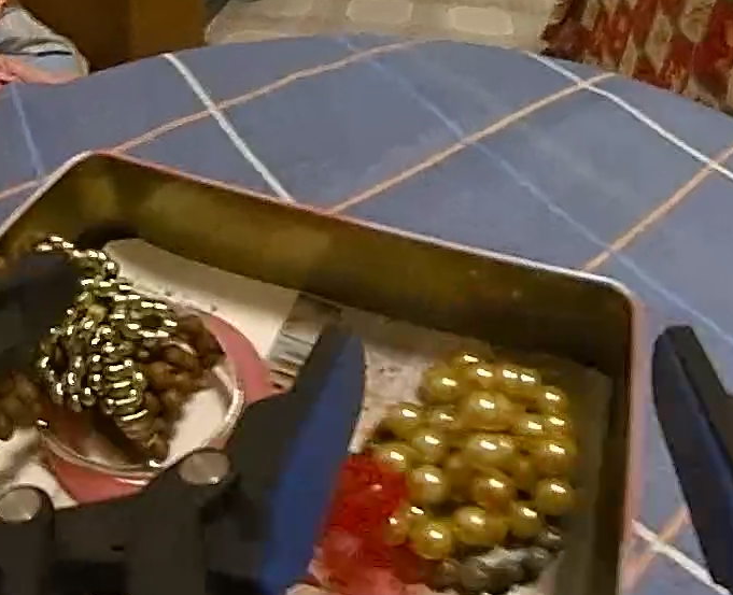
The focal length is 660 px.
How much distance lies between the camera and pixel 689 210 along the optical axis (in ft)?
0.905

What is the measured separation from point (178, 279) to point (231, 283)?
0.021 metres

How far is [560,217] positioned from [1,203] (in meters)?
0.247

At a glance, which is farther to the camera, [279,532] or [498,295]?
[498,295]

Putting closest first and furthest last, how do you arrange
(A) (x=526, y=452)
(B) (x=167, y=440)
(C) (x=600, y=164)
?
1. (A) (x=526, y=452)
2. (B) (x=167, y=440)
3. (C) (x=600, y=164)

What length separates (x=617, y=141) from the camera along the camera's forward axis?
0.307 metres

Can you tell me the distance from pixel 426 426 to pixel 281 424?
0.095 m

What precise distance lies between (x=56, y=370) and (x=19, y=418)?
22 mm

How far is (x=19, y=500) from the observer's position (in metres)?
0.079

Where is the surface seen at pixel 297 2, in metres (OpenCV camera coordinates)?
(-0.228, -0.850, 1.803)

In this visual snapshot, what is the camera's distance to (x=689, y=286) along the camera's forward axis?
248 millimetres

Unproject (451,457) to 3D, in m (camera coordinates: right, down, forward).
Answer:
(0.022, 0.044, 0.176)

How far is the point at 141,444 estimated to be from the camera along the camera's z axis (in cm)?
18.2

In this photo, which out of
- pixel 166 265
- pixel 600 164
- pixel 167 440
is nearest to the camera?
pixel 167 440

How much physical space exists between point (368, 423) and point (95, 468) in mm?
86

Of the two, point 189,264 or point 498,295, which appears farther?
point 189,264

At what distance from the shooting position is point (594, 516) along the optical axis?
178 mm

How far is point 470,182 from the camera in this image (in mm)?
288

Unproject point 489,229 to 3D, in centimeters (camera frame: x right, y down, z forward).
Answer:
(5.1, -2.8, 27.0)

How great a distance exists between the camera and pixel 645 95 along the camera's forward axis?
33.5cm

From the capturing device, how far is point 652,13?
823 millimetres

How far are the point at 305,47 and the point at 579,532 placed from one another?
0.941 feet

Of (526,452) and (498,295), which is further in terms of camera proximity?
(498,295)
